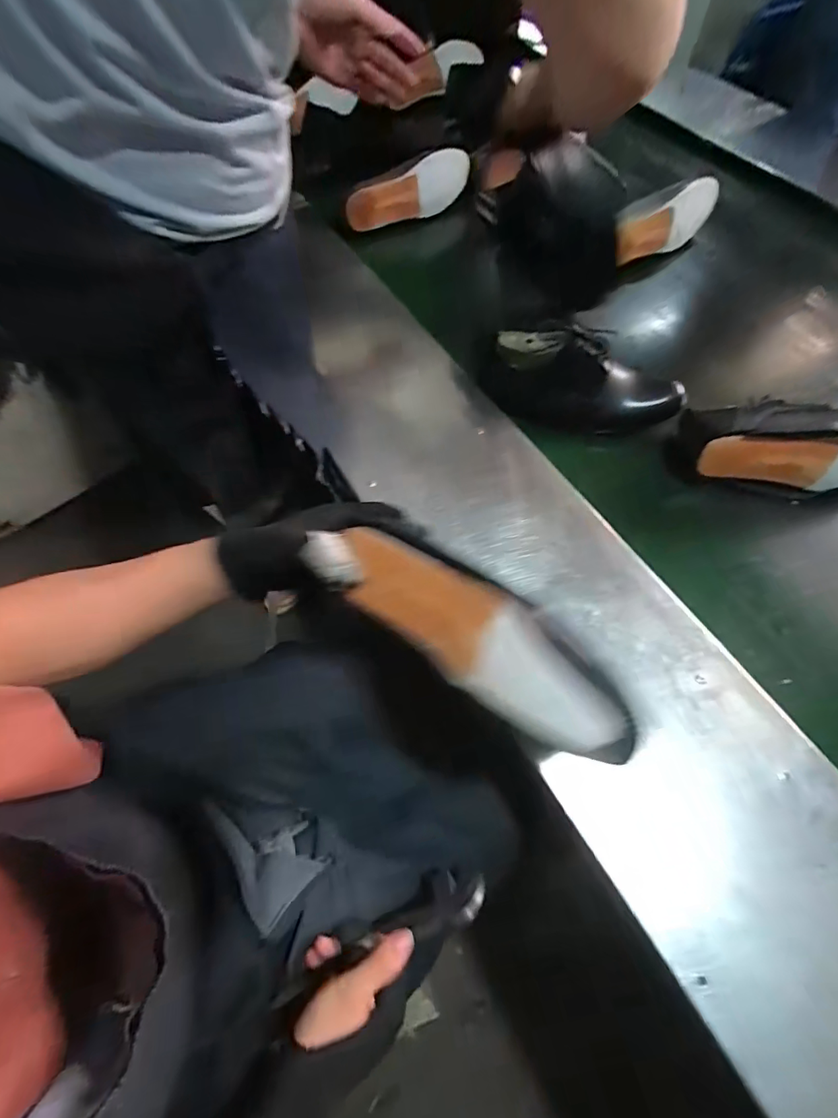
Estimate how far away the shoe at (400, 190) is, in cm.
83.7
